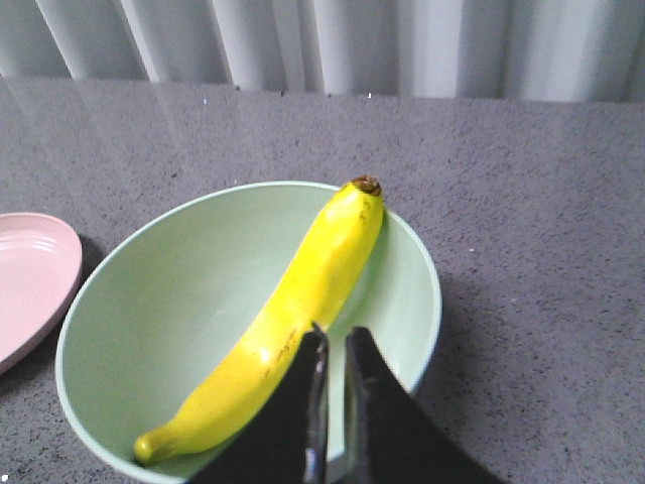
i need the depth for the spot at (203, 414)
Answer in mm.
258

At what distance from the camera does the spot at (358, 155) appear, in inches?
20.3

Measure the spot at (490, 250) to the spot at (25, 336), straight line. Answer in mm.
363

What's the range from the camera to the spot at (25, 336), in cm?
37.4

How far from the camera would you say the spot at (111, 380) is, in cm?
26.6

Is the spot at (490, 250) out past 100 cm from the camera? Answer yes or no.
no

